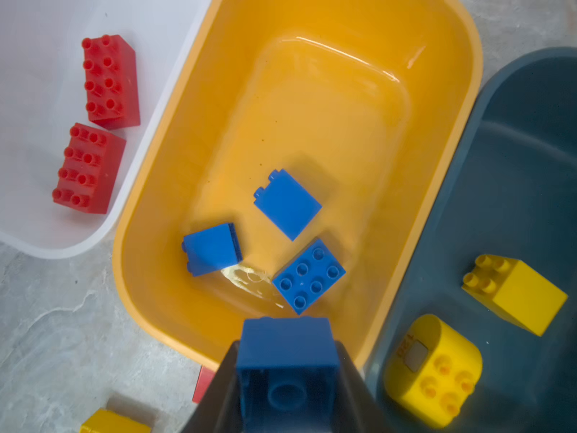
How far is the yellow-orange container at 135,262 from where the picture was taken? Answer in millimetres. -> The depth is 156 mm.
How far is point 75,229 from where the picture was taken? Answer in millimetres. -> The depth is 192 mm.
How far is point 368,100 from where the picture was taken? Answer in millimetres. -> The depth is 202 mm.
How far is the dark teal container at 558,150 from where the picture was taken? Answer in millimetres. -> The depth is 189 mm.
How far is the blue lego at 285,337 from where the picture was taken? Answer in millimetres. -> The depth is 80 mm.
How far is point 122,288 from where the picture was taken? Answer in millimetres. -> The depth is 145 mm.
